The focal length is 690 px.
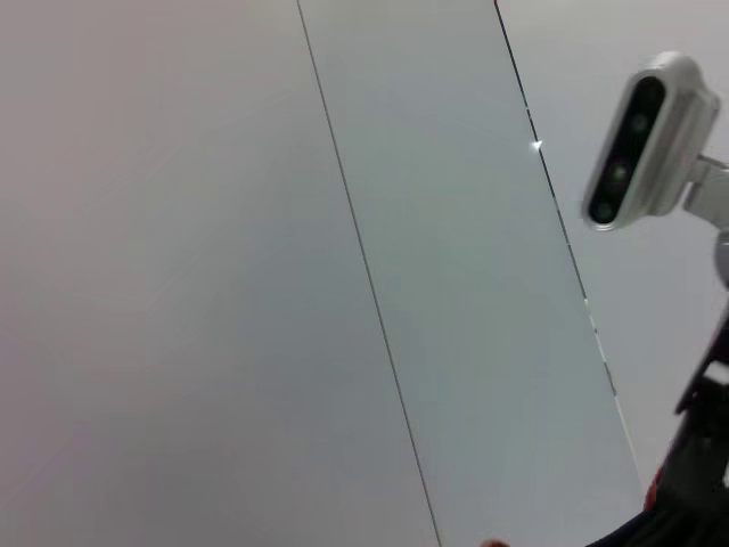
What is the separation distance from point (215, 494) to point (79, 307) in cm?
14.7

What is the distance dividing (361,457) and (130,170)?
0.906 feet

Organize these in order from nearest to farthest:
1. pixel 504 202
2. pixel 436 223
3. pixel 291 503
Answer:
1. pixel 291 503
2. pixel 436 223
3. pixel 504 202

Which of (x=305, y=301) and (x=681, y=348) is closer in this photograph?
(x=305, y=301)

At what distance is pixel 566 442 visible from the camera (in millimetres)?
778

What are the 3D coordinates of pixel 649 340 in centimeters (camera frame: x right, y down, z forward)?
(36.3, 7.9, 86.8)

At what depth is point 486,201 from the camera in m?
0.790

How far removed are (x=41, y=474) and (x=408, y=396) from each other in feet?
1.024

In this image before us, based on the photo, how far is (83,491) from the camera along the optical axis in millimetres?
393

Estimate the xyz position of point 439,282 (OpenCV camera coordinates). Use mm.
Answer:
(81, 5, 683)

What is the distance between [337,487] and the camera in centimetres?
52.3

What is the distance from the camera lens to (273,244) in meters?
0.539

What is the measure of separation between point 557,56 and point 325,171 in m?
0.448

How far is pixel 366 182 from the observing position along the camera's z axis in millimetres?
643

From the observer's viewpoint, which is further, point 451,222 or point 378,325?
point 451,222

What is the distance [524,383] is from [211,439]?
40.1 cm

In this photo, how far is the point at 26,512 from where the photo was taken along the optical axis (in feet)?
1.220

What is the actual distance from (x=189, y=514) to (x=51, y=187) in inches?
8.59

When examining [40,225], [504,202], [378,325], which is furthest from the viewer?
[504,202]

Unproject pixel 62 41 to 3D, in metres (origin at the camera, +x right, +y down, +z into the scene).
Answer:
(-0.193, -0.154, 0.458)

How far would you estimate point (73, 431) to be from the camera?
1.305ft

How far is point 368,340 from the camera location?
58.8 cm

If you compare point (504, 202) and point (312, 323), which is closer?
point (312, 323)
